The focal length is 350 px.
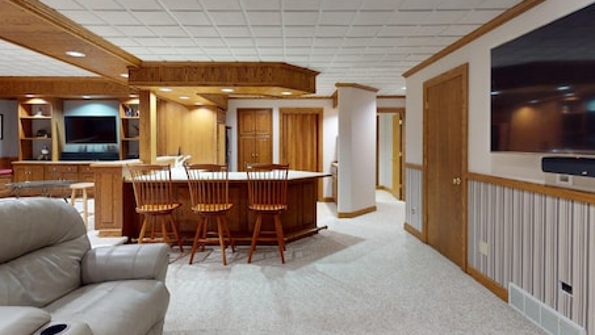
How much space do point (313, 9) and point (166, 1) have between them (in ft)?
3.75

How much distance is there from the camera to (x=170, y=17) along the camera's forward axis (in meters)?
2.90

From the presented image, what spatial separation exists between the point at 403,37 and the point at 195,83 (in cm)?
270

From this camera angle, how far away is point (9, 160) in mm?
6979

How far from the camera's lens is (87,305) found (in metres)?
1.91

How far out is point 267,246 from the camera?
4.60 metres

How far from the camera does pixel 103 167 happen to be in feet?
15.2

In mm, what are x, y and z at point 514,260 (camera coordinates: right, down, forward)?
(1750, 746, 2916)

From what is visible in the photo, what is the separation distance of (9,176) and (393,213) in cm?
737

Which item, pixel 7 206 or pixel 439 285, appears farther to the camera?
pixel 439 285

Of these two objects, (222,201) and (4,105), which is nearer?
(222,201)

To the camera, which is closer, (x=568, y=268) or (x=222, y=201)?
(x=568, y=268)

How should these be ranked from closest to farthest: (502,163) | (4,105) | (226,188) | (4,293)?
(4,293) → (502,163) → (226,188) → (4,105)

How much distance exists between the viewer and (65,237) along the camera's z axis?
7.43 feet

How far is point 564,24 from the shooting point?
2099 mm

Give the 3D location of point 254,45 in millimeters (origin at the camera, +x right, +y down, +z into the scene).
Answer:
(-475, -1334, 3733)

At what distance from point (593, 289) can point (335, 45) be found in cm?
292

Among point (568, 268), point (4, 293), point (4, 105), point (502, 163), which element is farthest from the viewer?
point (4, 105)

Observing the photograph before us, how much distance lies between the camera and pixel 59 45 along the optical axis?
3.40 meters

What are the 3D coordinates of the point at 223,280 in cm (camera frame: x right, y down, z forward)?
(-71, 108, 346)

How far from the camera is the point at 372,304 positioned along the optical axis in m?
2.95

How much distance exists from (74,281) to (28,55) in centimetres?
390

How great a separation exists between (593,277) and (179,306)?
2.86 meters
